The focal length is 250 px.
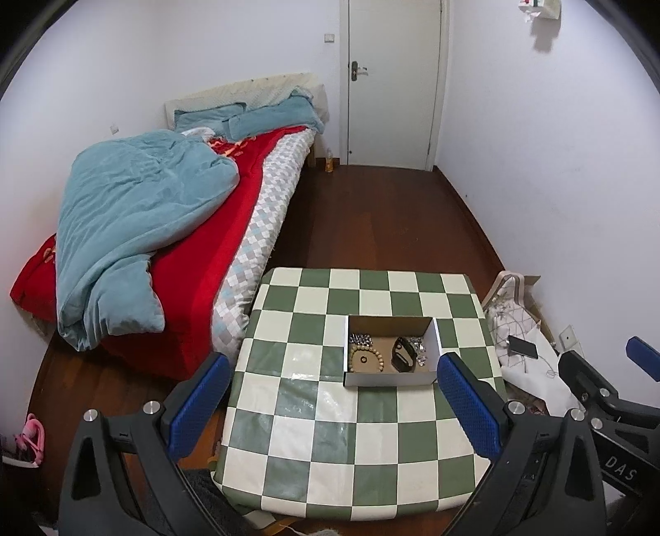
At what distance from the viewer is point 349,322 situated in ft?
1.60

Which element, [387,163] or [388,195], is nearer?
[388,195]

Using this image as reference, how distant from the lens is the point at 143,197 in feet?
2.10

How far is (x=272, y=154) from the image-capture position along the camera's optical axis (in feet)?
3.98

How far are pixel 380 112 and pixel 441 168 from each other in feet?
2.52

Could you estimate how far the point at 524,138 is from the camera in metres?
0.84

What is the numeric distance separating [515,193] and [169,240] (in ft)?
5.04

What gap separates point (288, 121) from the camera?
1.61m

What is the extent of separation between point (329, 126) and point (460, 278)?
1.96 metres

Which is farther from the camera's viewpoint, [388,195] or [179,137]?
[388,195]

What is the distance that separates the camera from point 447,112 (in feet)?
5.56

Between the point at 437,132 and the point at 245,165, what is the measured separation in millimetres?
1850

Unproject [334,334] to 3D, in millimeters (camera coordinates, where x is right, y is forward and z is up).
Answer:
(5, 527, -116)

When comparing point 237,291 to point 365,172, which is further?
point 365,172

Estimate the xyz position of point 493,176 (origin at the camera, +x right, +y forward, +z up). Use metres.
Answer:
(0.986, 1.228, 0.630)

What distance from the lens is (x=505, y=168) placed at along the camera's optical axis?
1.08 meters

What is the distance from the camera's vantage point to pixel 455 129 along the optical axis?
1.63 meters
